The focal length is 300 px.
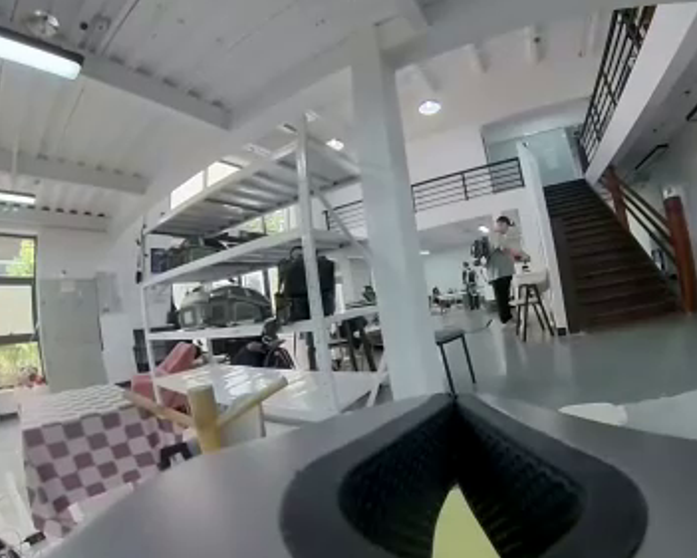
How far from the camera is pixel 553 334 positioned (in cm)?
287.2

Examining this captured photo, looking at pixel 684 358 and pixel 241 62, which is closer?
pixel 684 358

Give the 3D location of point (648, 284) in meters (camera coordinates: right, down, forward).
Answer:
(3.729, 0.182, 2.556)

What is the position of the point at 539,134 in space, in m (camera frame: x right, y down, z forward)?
(3.759, -3.040, 4.843)

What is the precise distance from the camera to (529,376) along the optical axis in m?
2.04

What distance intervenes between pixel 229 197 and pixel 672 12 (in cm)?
365.4

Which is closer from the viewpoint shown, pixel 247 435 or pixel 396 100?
pixel 247 435

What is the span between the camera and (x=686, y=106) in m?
1.82

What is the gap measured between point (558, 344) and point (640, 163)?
3944mm

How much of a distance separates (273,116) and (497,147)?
492.4 centimetres

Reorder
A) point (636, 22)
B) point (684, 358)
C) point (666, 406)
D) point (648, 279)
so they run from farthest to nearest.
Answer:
point (648, 279)
point (636, 22)
point (684, 358)
point (666, 406)

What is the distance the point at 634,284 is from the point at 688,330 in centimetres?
140.6

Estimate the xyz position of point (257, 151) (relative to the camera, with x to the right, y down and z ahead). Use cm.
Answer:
(-228.4, -292.2, 702.9)

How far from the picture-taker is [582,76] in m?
4.00

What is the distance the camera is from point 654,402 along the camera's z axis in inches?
36.33

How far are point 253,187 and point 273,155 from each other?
402 millimetres

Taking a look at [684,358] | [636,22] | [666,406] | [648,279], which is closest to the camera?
[666,406]

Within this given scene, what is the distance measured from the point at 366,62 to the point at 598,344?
10.165ft

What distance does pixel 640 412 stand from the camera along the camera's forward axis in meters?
0.92

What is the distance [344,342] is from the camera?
9.914 feet

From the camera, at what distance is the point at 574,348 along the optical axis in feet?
7.44

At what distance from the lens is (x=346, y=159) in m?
1.74

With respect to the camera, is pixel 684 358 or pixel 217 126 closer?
pixel 684 358
